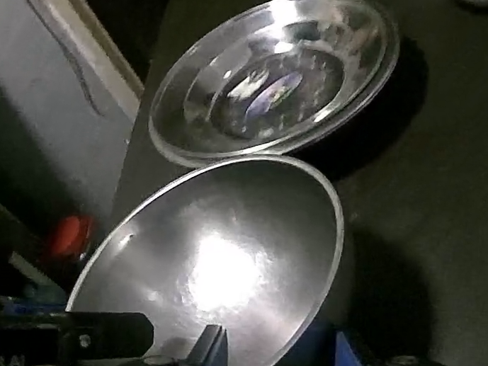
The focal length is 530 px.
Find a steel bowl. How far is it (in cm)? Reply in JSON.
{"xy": [296, 66], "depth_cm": 34.6}
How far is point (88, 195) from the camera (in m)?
1.372
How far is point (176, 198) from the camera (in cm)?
22.9
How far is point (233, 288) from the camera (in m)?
0.213
